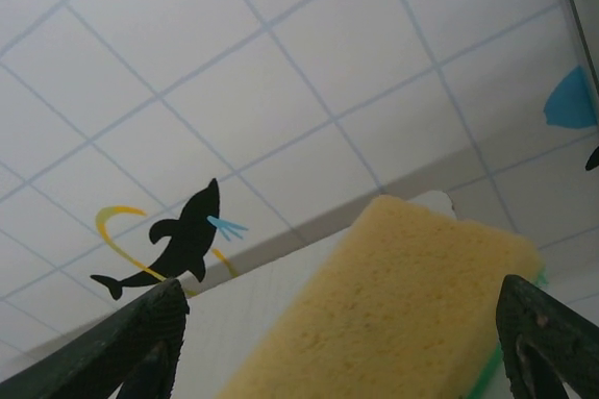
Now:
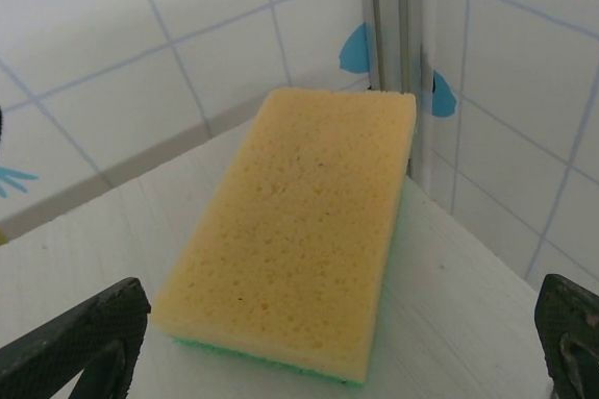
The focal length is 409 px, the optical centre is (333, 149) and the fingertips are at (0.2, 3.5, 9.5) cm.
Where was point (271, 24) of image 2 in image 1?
[440, 87]
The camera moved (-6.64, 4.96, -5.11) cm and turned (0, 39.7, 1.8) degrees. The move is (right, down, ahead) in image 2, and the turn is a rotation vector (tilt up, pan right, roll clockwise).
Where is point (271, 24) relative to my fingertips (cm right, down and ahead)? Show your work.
Same point in image 1: (440, 87)
Lens distortion: small
Corrected for the turn = (440, 87) rotated by (0, -39.7, -1.8) degrees = (140, 84)
Disparity in x = 140 - 271 = -131 px
Pixels from centre = 140 - 333 = -193 px
Depth = (focal length * move right - pixels from centre * move ahead) / disparity = (409 * (-6.64) - (-193) * (-5.11)) / (-131) = (-2715.76 - 986.23) / (-131) = -3701.99 / (-131) = 28.3 cm
Right of the camera = (x - centre x) * depth / focal length = (271 - 333) * 28.3 / 409 = -4.3 cm
Down from the camera = (y - centre y) * depth / focal length = (24 - 149) * 28.3 / 409 = -8.6 cm
From the fingertips = (right, down, depth) - fingertips = (-4.3, -8.6, 28.3) - (0.2, 3.5, 9.5) = (-4.5, -12.1, 18.8) cm
Would the fingertips close on that exact spot? no
